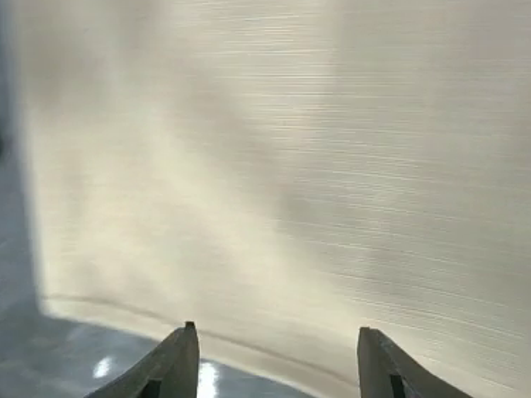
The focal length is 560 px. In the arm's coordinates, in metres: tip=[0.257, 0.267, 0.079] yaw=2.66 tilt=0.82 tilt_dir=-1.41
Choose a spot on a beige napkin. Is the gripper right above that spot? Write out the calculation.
Beige napkin: pixel (302, 133)
Where the gripper would land: (377, 284)
Error right in the picture ~ -0.030 m
Error up in the picture ~ 0.053 m
Picture right, in the arm's axes = (cos(yaw), sin(yaw)) = (cos(2.66), sin(2.66)) = (-0.886, 0.463)
Picture up, in the arm's axes = (-sin(yaw), cos(yaw)) = (-0.463, -0.886)
Move = error right * picture right + error up * picture up = -0.030 * (-0.886, 0.463) + 0.053 * (-0.463, -0.886) = (0.002, -0.061) m
Target = tip + move = (0.257, 0.267) + (0.002, -0.061) = (0.259, 0.206) m
Distance to move = sqrt(0.002**2 + (-0.061)**2) = 0.061 m
Lined up (within 0.02 m)? 0.061 >= 0.02, so no
